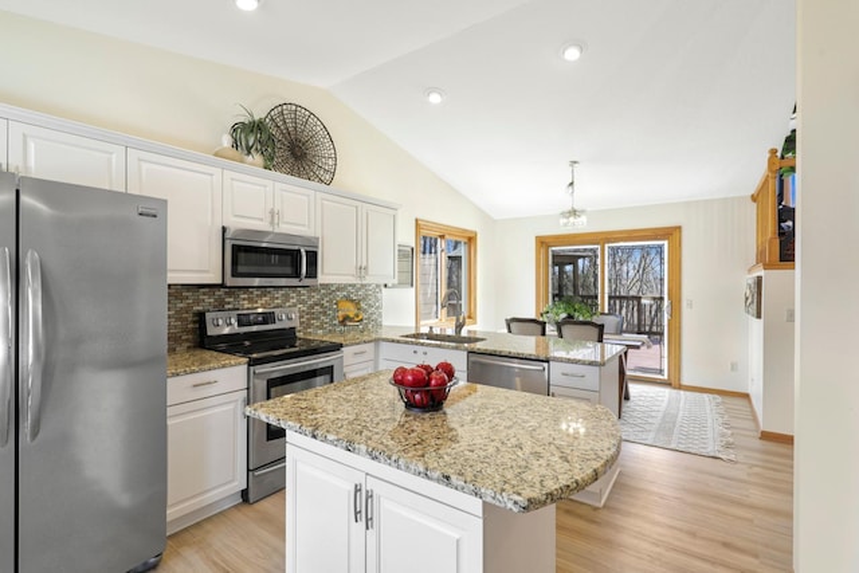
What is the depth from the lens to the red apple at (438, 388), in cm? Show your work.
Opposite edges: (439, 370), (438, 402)
Physical size across the line of sight ≈ 11.1 cm
Apparent size = √((439 - 438)² + (402 - 370)²) = 32 px
Focal length ≈ 410 px
Depth = focal length · physical size / apparent size = 410 · 11.1 / 32 = 142.2 cm
